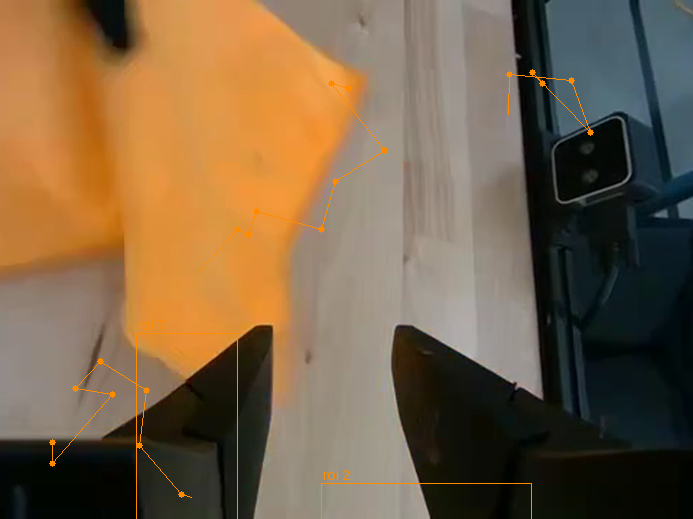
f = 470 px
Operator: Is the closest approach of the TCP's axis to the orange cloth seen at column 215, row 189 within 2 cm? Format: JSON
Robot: {"answer": false}
